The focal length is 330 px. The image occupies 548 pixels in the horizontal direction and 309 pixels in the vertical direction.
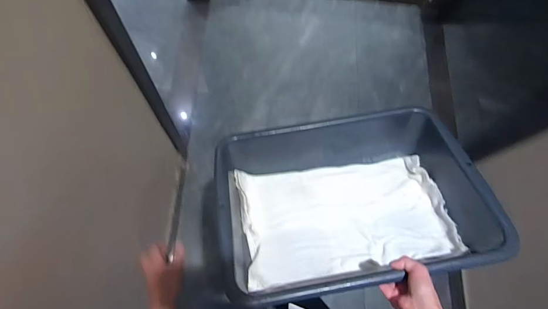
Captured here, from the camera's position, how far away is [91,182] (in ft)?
2.269

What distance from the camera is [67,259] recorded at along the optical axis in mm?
640

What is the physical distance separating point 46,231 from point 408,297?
2.065ft

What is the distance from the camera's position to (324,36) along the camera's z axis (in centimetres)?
177.2

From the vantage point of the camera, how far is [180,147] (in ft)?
4.669

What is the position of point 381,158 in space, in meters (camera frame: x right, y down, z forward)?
(0.280, 0.012, 0.859)

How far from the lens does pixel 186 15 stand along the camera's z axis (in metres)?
1.727

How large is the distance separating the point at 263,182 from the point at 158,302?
0.376 metres

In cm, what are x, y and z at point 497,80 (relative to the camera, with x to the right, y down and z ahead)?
(109.3, -36.4, 160.8)

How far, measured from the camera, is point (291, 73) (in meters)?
1.632

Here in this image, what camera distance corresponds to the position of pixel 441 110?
1.722 meters

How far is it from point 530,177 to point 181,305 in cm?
123.0

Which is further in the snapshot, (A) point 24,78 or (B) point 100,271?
(B) point 100,271

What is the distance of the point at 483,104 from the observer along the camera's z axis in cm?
159.0

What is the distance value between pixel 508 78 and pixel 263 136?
1.458 metres

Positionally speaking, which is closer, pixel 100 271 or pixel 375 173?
pixel 100 271

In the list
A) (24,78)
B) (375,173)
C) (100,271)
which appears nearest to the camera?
(24,78)

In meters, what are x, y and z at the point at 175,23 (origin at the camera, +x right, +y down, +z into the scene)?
(-0.515, -0.680, 1.711)

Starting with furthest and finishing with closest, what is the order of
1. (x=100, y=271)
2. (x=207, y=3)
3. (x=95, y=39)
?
(x=207, y=3)
(x=100, y=271)
(x=95, y=39)

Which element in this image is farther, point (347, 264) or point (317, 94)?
point (317, 94)

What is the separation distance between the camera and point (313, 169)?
2.752ft

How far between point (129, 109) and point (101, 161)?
0.488ft

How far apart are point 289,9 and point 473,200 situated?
1.473 m
